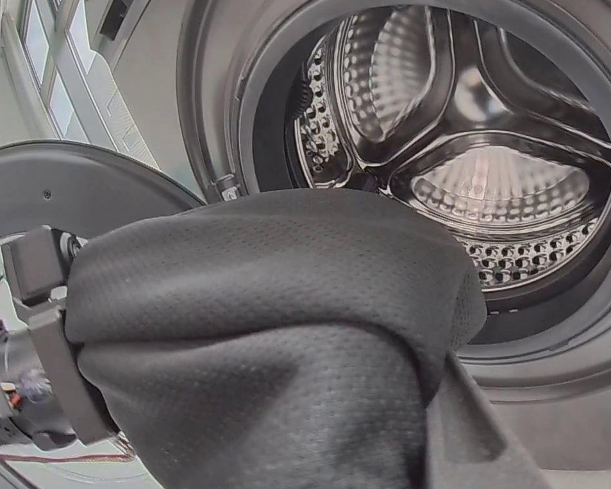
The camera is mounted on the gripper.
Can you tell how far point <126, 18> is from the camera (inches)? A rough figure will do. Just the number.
11
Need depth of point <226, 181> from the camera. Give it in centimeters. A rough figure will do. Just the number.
34
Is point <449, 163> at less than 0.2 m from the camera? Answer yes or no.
No
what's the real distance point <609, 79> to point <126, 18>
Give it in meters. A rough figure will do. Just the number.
0.40
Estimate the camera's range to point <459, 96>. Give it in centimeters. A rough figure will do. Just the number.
39
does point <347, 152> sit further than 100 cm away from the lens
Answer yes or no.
No
